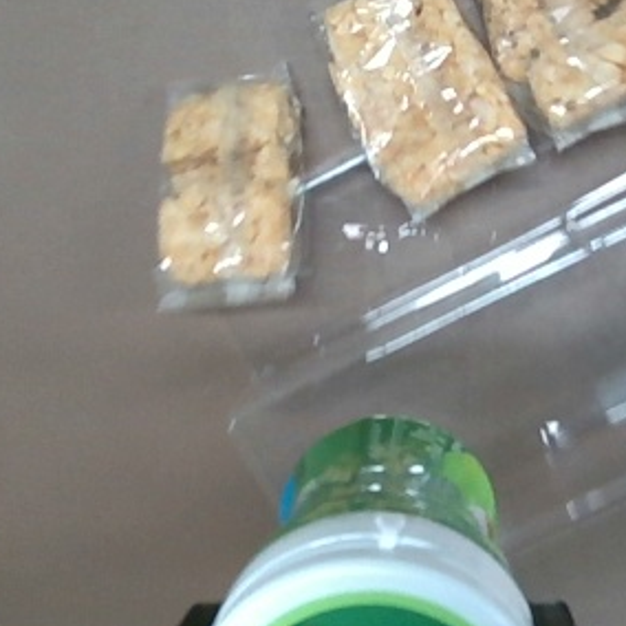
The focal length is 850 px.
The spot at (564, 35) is 43mm above the table.
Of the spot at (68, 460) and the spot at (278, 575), the spot at (68, 460) is lower.
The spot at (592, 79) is 58mm above the table.
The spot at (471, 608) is 332mm above the table.
